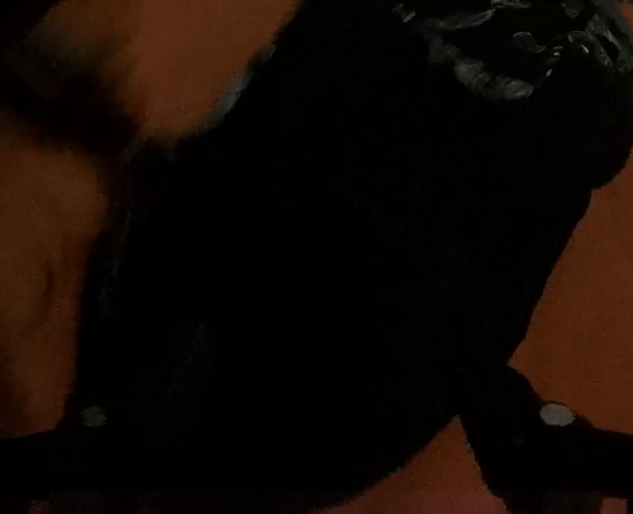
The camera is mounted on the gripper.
Question: I'm checking: point (191, 97) further than 160 mm from the camera? Return JSON.
Answer: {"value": true}

Question: Need the farther of point (457, 72) and point (594, 238) from the camera. Return JSON.
Answer: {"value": "point (457, 72)"}

Question: Distance between point (191, 97) and point (613, 12) please
[mm] Return JSON.
Answer: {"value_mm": 446}

Question: Give me the range from the camera to point (613, 12). [mm] Return JSON.
Answer: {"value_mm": 353}

Question: Guess how far point (620, 107) is from the lens. [mm] Return JSON.
Answer: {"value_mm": 296}

Question: Give me the depth of point (548, 47). [mm] Return JSON.
Answer: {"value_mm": 318}

Question: What is the distance between the camera and point (530, 95)? [mm] Return JSON.
Answer: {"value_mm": 297}

